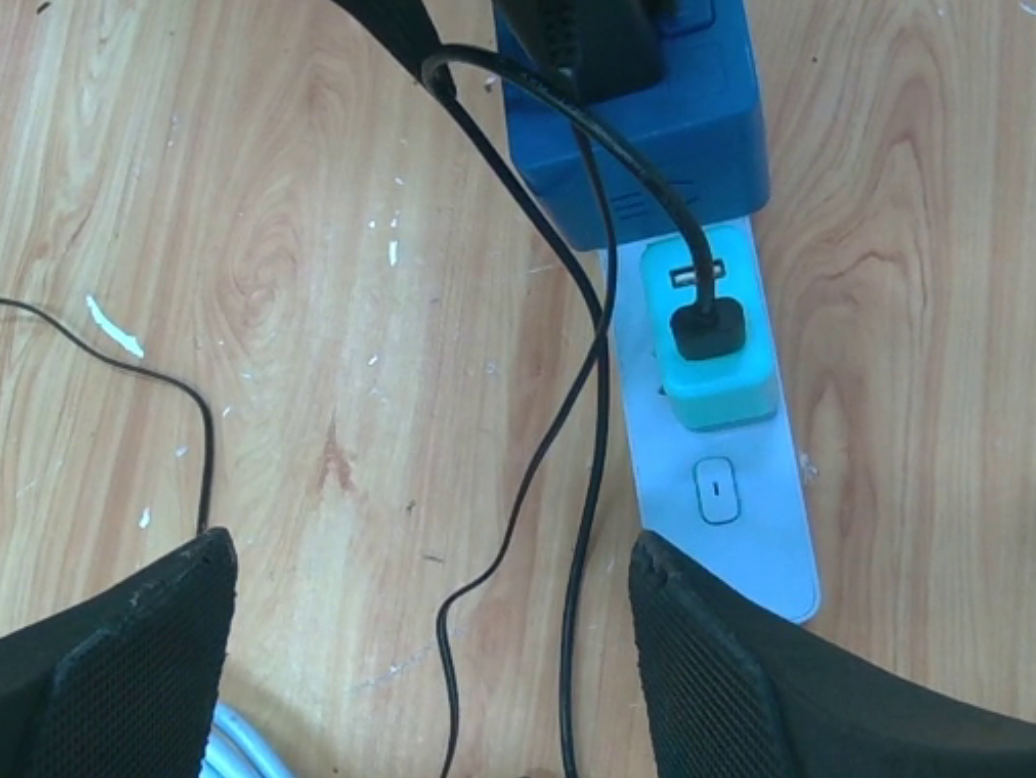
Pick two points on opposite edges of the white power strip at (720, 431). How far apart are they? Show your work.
Actual span ≈ 4.3 cm
Edges: (631, 446), (787, 420)
Span in the image = √((787 − 631)² + (446 − 420)²) = 158 px
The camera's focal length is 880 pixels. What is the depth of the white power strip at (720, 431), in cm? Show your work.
Distance from the camera = focal length × actual span / span in the image = 880 × 4.3 / 158 = 23.9 cm
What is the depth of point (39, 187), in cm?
33.6
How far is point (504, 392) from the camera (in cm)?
29.0
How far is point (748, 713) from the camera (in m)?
0.09
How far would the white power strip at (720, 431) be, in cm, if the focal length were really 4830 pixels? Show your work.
Distance from the camera = focal length × actual span / span in the image = 4830 × 4.3 / 158 = 131.4 cm
